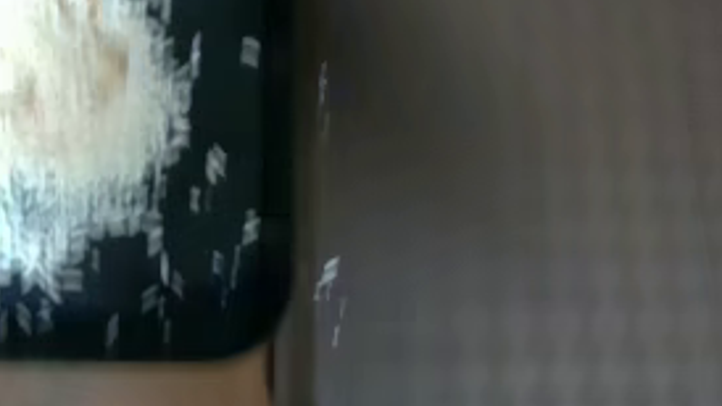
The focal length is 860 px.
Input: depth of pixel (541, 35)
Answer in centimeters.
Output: 34.2 centimeters
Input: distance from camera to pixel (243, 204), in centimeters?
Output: 31.0 centimeters
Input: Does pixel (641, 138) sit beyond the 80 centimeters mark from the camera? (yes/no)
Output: No
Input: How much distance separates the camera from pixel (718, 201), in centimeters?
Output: 34.0 centimeters
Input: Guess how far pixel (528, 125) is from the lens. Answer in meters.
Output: 0.333 meters
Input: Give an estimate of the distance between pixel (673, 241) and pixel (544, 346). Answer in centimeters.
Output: 6.7 centimeters
